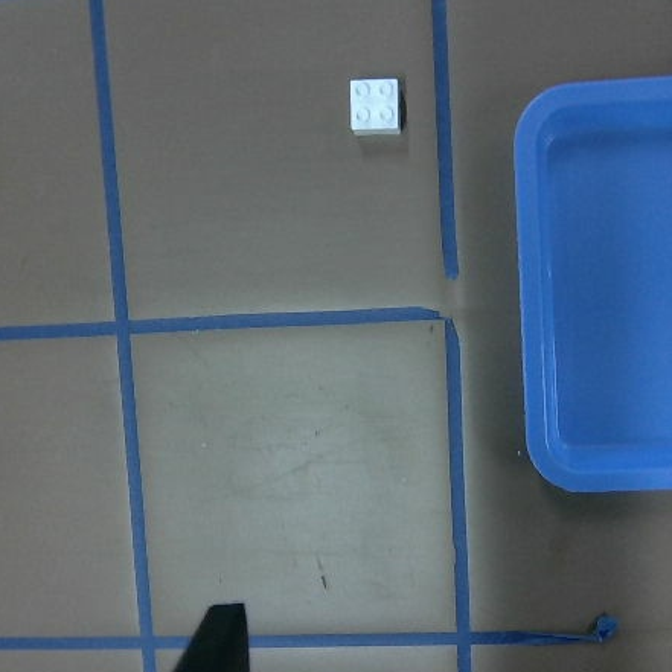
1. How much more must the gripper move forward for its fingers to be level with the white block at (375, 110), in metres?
roughly 0.347 metres
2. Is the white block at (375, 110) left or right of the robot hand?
left
